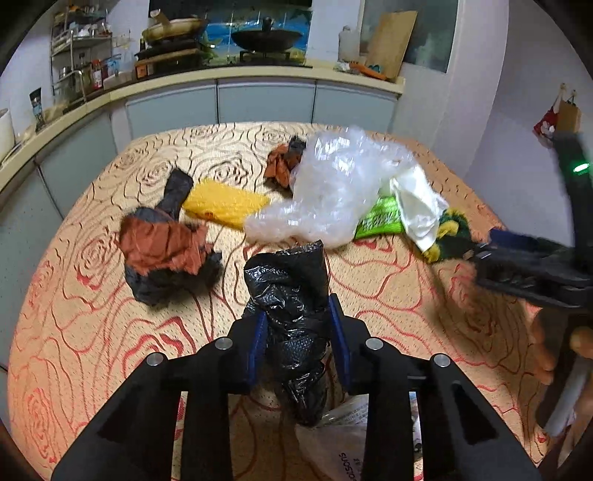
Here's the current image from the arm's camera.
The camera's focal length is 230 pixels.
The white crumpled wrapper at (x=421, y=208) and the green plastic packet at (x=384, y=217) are 3.6 cm apart.
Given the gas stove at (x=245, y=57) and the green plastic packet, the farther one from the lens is the gas stove.
